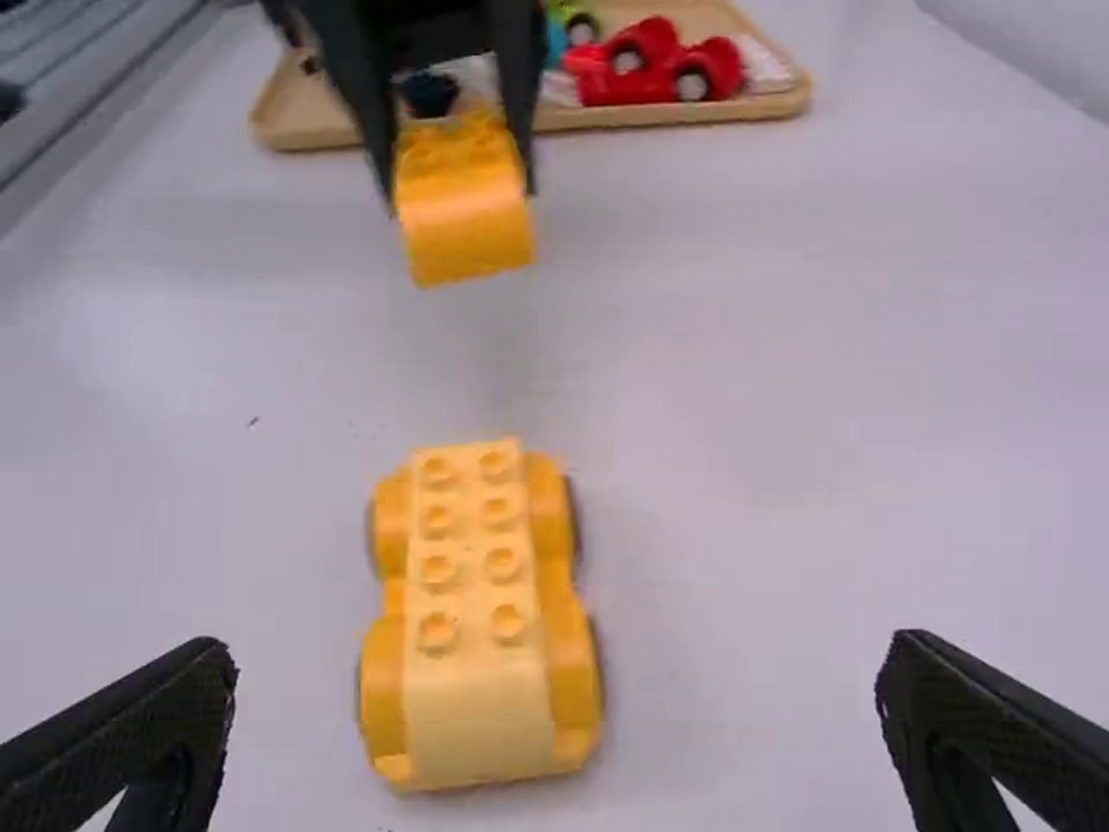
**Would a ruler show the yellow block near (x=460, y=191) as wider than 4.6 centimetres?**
No.

